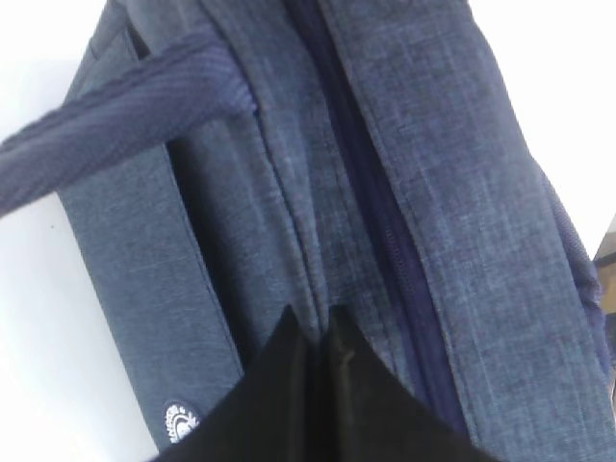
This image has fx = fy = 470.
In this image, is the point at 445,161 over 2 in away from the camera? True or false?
True.
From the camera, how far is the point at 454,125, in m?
~0.105 m.
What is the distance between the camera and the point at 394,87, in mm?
~104 mm.
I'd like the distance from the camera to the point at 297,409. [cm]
~7.5 cm.
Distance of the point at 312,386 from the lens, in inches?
~3.7 in.
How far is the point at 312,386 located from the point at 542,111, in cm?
~43.1 cm.
